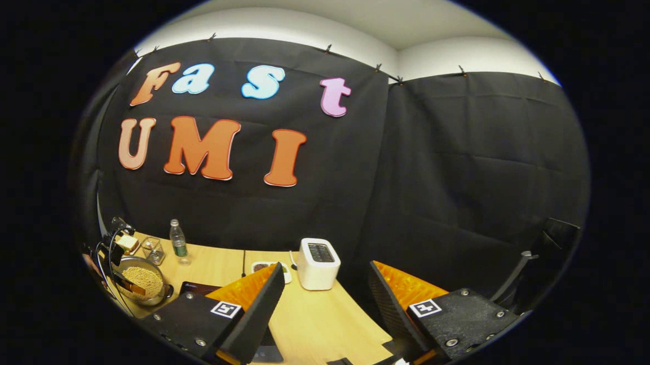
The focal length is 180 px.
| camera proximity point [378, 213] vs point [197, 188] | point [197, 188] |
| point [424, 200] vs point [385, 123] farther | point [385, 123] |
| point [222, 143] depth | 65 centimetres |
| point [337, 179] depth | 94 centimetres |
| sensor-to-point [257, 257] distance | 70 centimetres |
